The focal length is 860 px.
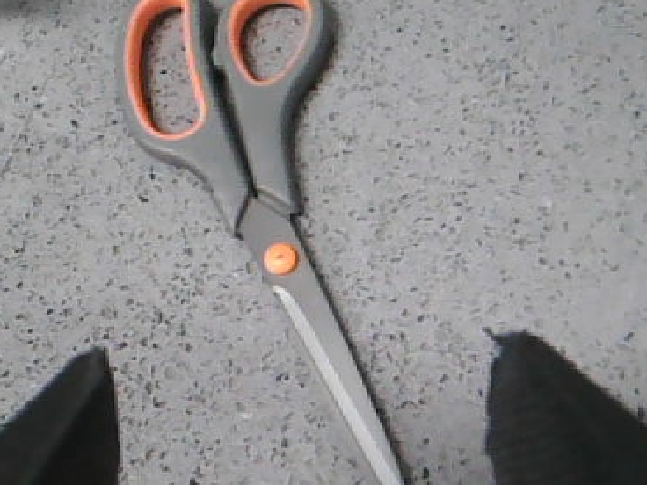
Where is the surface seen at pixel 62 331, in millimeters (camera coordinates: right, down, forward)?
(-82, 28, 271)

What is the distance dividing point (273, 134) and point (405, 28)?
0.07 metres

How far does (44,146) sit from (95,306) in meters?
0.07

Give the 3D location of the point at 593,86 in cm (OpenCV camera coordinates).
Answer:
(8.8, -5.1, 27.9)

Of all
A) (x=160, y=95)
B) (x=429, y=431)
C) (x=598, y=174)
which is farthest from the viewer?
(x=160, y=95)

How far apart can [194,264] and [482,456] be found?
4.09 inches

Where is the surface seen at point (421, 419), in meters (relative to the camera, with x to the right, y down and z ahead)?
(0.027, 0.048, 0.243)

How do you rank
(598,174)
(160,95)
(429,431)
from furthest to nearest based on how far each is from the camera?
(160,95) → (598,174) → (429,431)

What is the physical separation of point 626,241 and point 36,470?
0.681 ft

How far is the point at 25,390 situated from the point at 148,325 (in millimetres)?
41

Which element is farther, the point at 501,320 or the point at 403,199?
the point at 403,199

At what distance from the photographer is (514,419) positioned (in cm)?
10.7

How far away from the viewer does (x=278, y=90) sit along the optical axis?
28.4cm

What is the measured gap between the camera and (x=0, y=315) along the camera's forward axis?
0.28 metres

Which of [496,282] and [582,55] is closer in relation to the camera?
[496,282]

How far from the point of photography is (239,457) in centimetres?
24.7

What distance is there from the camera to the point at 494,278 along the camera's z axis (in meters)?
0.26

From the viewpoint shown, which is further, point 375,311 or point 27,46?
point 27,46

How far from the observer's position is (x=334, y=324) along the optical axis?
253 mm

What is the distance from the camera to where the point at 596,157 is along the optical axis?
268 mm

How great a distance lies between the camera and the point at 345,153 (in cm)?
28.3

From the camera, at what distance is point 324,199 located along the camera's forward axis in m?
0.28
